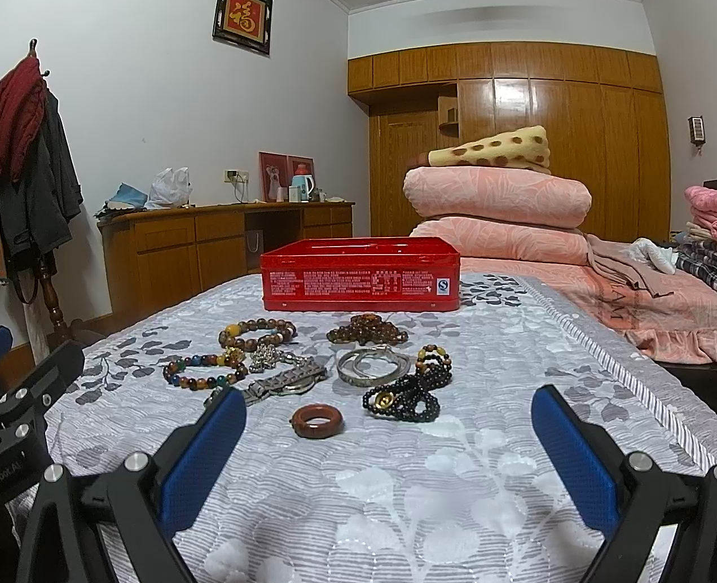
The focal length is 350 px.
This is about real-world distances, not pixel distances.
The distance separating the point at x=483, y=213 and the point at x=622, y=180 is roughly two hundred seventy-four centimetres.
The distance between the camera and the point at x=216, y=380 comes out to twenty-four centimetres.
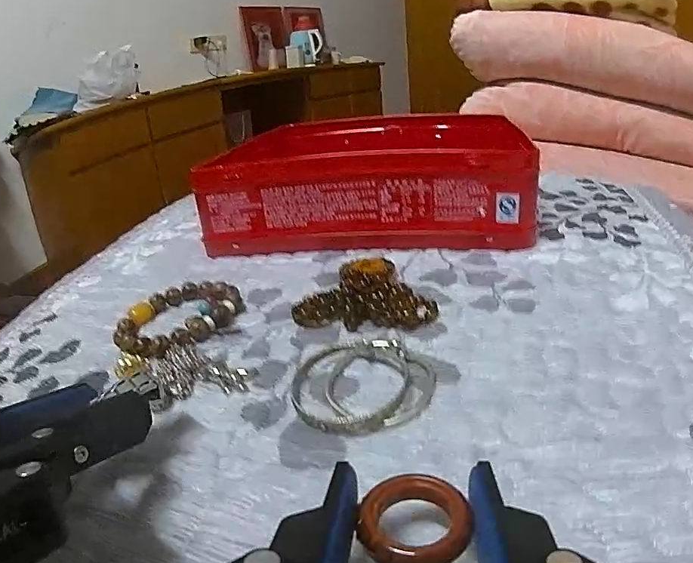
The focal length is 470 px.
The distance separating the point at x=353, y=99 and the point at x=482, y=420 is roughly two hundred seventy-six centimetres.
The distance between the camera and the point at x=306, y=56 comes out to two hundred thirty-three centimetres.
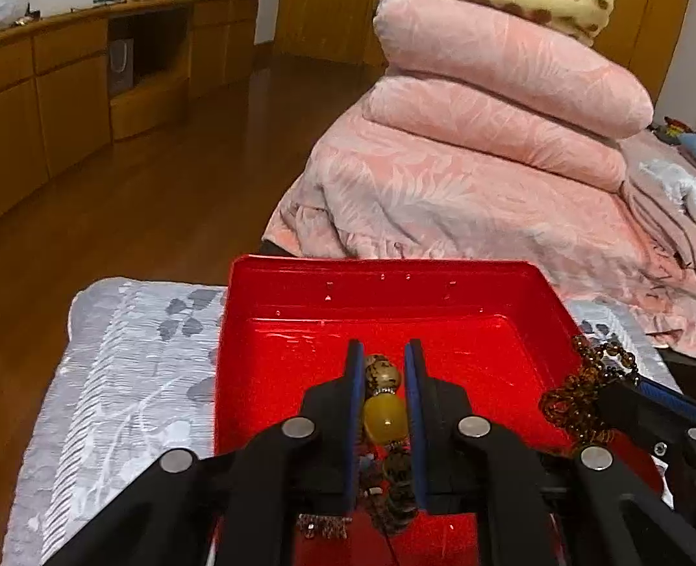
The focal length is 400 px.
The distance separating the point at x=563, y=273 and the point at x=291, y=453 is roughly seventy-three centimetres.
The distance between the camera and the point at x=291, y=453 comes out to eight centimetres.
